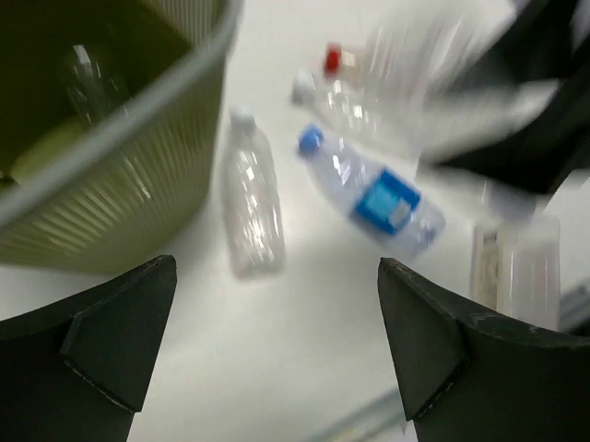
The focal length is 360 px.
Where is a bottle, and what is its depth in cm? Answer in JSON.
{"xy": [385, 206], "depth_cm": 46.7}
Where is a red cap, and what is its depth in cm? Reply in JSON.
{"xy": [335, 50], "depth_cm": 53.5}
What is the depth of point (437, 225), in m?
0.53
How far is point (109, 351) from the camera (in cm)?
9.7
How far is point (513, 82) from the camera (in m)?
0.22
